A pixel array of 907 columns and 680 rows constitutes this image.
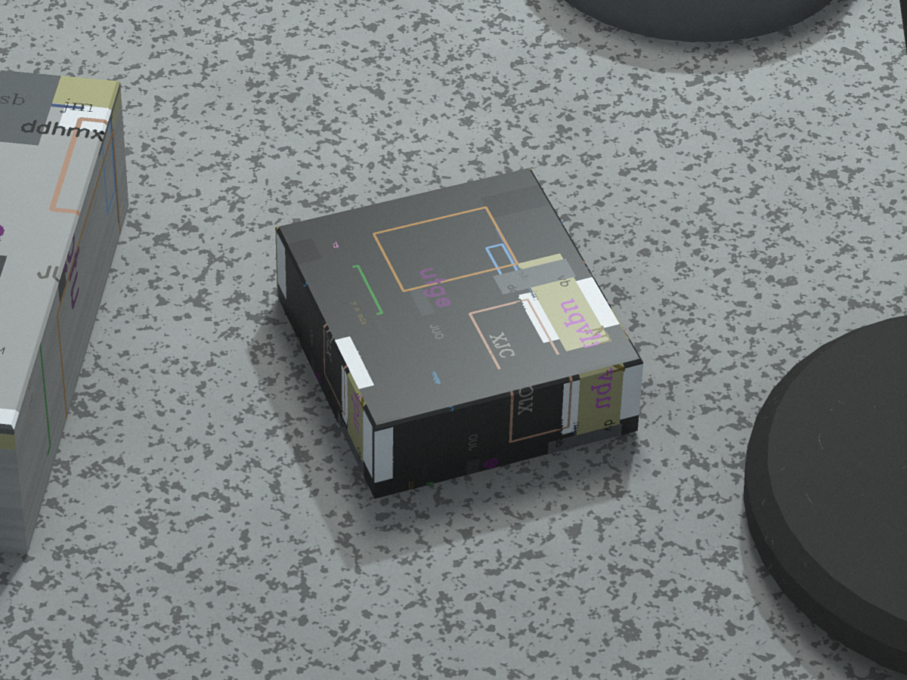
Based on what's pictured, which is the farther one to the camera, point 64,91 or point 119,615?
point 64,91

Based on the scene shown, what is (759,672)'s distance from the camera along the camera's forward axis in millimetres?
796

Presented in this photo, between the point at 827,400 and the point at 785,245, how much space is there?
80mm

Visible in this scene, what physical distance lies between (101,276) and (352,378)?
0.09m

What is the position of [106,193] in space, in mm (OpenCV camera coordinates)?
(-92, -39, 876)

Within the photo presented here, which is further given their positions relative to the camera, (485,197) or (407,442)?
(485,197)

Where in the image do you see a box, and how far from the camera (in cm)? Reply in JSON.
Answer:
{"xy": [456, 332], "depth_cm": 84.1}

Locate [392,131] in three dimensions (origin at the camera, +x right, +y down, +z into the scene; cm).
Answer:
(-1.7, -5.9, 93.7)

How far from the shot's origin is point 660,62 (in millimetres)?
961

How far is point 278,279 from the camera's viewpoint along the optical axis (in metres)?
0.88

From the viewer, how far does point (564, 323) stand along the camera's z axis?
84.4 cm

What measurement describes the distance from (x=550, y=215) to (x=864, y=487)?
0.12 m

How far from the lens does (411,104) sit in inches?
37.22

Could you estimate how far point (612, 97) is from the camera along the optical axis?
94.9cm

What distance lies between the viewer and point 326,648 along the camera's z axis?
0.80 metres

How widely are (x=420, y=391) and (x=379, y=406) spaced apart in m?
0.01

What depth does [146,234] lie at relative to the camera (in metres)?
0.90
